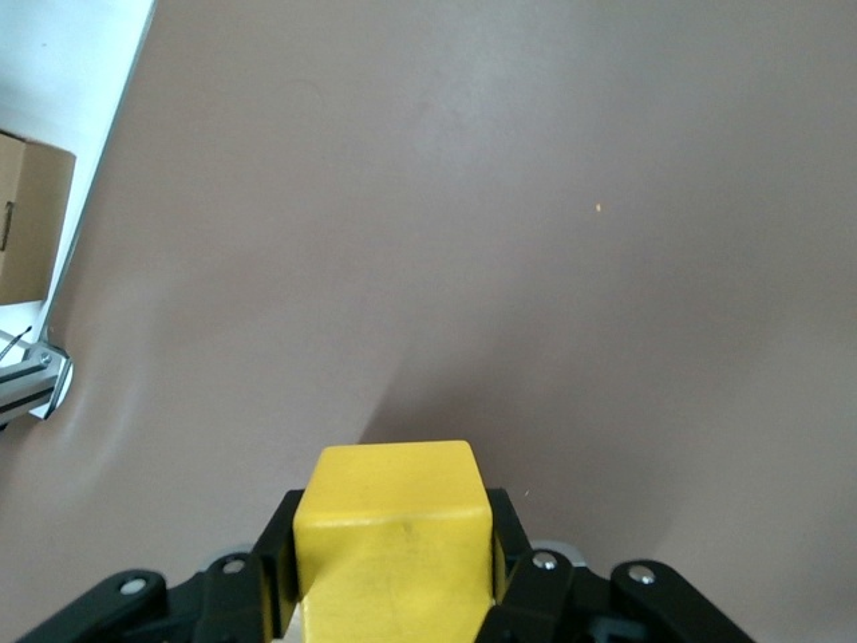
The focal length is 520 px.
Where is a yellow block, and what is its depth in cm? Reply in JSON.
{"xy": [394, 516], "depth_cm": 12.4}
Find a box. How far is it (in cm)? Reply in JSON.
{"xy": [36, 170], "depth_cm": 49.3}
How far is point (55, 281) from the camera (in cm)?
55.6
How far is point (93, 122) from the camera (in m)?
0.52
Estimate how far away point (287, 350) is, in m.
0.56
